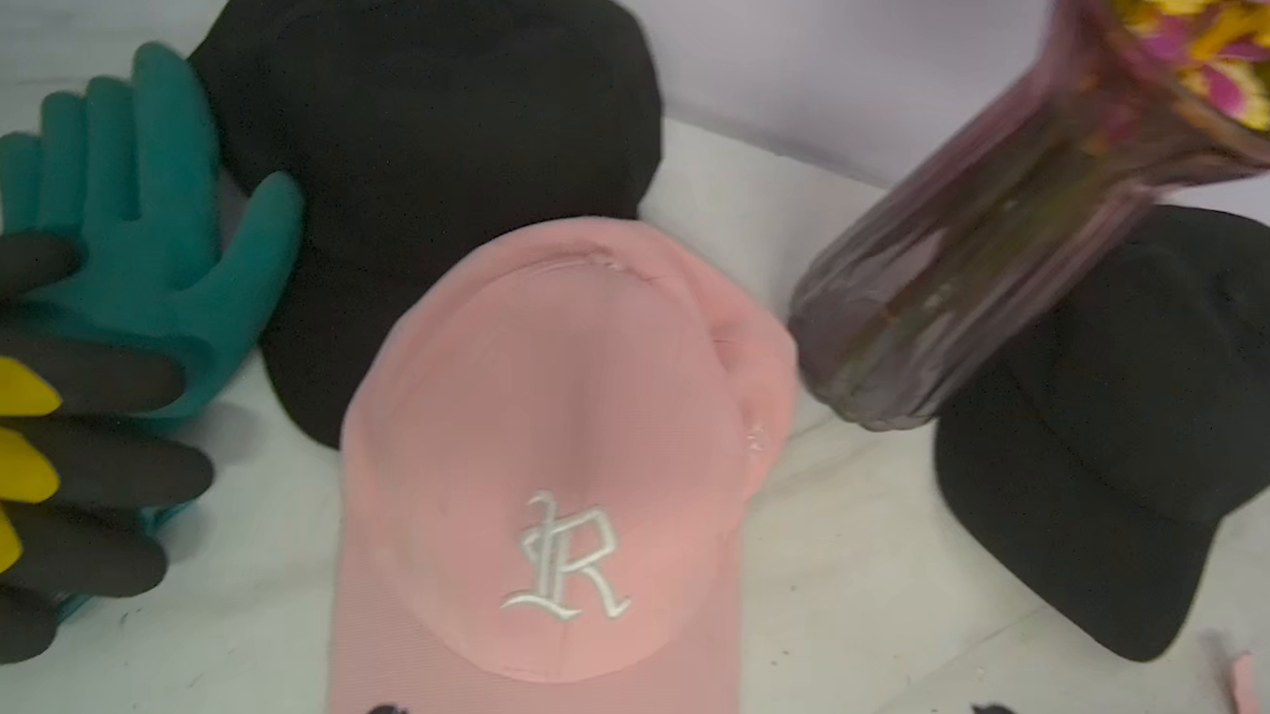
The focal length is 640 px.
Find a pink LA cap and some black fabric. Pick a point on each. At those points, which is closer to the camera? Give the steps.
Pink LA cap: pixel (570, 417), depth ≈ 22.7 cm
Black fabric: pixel (441, 86), depth ≈ 26.2 cm
Comparison: 22.7 < 26.2
Answer: pink LA cap
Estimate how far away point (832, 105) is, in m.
0.415
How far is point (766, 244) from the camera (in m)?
0.389
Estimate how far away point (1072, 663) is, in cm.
34.0
